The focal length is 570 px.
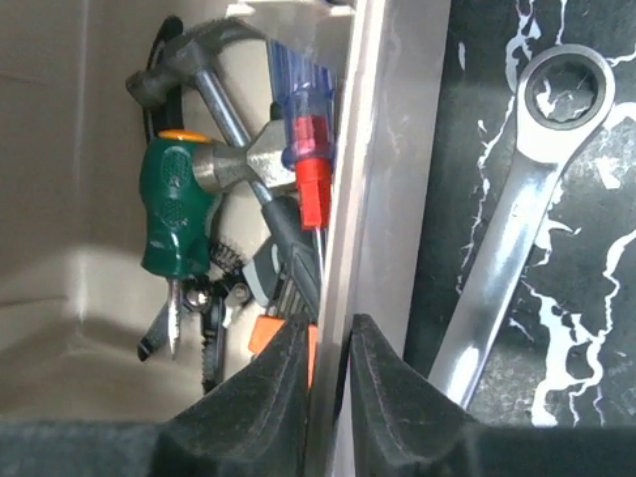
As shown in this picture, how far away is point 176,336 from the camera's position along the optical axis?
26.8cm

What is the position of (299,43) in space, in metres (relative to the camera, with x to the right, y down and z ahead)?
(-0.005, -0.049, 0.145)

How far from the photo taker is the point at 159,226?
23.4cm

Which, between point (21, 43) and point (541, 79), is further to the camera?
point (21, 43)

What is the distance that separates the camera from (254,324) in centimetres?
25.8

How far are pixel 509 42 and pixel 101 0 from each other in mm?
194

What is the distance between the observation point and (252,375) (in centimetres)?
9.9

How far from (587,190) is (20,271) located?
24.9 cm

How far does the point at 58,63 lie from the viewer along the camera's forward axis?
271mm

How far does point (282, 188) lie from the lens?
22.1cm

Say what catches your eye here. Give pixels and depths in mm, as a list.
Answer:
- toolbox (387, 196): 171 mm
- wrench (512, 241): 206 mm

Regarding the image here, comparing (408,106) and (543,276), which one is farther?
(543,276)

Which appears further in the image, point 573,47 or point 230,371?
point 230,371

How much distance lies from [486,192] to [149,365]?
18.4 centimetres

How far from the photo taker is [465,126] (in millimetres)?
216

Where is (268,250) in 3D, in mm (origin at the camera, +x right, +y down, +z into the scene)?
(-21, 5, 244)

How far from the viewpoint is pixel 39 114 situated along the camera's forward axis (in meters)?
0.27

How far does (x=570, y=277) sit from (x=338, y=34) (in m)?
0.12
